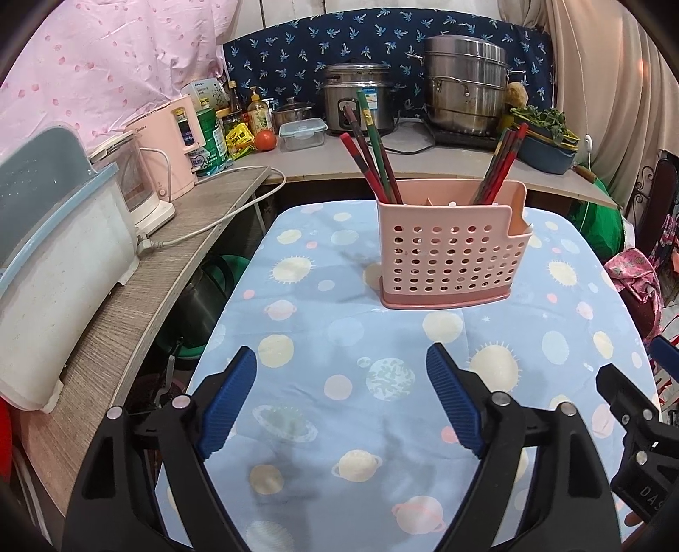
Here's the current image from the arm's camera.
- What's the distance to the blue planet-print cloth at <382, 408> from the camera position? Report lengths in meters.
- About 0.237m
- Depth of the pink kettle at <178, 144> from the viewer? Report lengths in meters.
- About 0.495m
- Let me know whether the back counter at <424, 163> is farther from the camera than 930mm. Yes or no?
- No
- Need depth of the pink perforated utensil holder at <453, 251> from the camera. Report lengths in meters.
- About 0.258m
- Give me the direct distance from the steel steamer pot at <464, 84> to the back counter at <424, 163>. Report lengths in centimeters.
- About 29.4cm
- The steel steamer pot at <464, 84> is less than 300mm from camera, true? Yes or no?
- No
